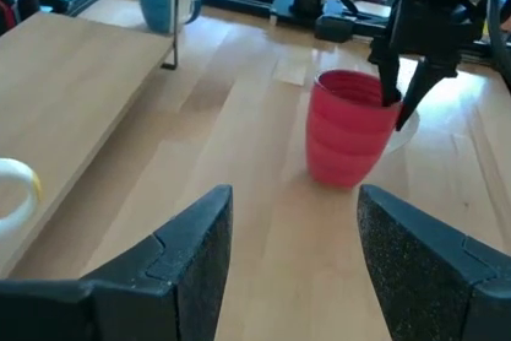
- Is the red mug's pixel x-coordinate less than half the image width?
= no
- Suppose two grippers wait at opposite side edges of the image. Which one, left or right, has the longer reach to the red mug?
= left
